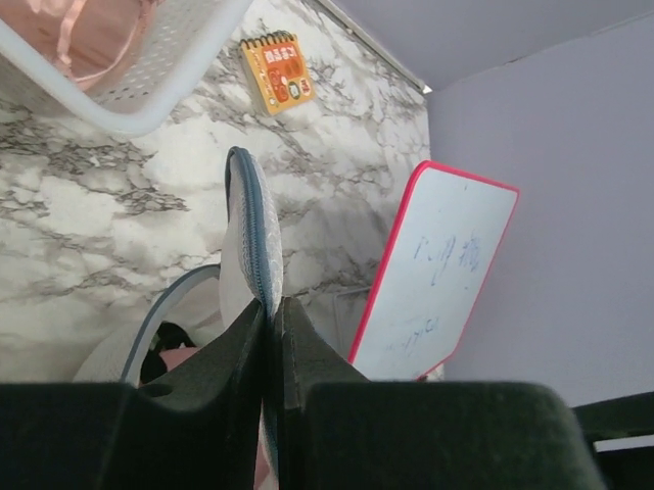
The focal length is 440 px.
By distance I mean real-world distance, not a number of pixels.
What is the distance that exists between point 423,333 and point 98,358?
15.76 inches

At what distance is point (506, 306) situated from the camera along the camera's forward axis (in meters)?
0.80

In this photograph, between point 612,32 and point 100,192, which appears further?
point 612,32

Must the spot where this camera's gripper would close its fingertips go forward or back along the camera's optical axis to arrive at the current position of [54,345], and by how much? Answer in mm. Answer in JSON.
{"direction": "forward", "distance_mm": 145}

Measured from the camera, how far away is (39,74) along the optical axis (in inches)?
8.28

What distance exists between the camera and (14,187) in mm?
285

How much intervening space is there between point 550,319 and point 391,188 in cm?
34.4

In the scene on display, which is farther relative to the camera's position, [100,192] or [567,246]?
[567,246]

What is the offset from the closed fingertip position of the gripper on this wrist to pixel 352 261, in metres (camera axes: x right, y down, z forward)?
(0.051, 0.003, 0.459)

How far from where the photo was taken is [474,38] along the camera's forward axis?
777 mm

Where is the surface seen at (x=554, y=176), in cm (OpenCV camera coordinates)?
(38.6, -11.7, 78.3)

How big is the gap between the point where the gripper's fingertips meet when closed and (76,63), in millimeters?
228

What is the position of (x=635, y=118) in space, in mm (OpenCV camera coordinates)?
(480, -197, 726)

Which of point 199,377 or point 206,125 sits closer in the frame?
point 199,377

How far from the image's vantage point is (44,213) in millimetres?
298

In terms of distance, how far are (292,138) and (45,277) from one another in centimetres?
32.6

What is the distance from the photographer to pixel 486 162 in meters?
0.85

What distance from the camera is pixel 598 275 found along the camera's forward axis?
0.73 metres

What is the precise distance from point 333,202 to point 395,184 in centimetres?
19.0

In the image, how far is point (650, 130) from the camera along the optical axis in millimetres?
713

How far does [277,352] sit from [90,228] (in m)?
0.29

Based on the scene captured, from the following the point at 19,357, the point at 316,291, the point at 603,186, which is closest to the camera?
the point at 19,357

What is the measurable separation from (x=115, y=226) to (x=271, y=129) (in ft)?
0.75

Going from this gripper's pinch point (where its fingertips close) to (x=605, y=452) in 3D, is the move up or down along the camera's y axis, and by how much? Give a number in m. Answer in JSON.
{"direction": "down", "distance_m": 0.106}

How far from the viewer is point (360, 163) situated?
0.66 m

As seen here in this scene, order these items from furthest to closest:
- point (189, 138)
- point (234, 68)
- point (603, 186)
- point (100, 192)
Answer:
point (603, 186)
point (234, 68)
point (189, 138)
point (100, 192)

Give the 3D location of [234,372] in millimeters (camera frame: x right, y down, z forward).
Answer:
(-17, 24, 82)
